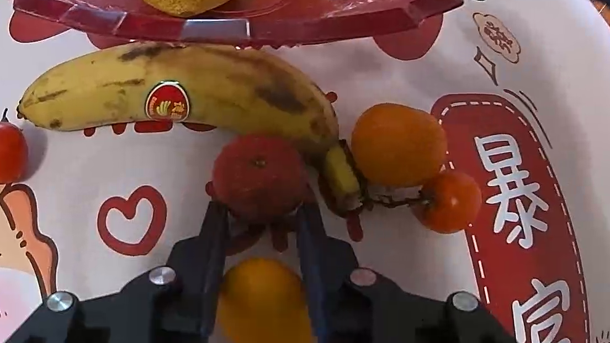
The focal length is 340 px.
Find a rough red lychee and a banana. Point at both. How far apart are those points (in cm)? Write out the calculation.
Rough red lychee: at (259, 175), depth ≈ 11.3 cm
Banana: at (176, 89), depth ≈ 12.9 cm
Difference across the image ≈ 4.4 cm
Depth difference = 12.9 - 11.3 = 1.6 cm
Straight-line distance = √(difference across the image² + depth difference²) = √(4.4² + 1.6²) = 4.7 cm
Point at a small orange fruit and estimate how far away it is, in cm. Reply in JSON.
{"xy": [263, 311], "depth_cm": 9.0}
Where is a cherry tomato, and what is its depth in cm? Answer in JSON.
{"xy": [1, 151], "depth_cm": 11.5}
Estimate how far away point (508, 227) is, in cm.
13.6
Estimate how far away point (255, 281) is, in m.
0.094
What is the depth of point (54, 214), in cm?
12.4
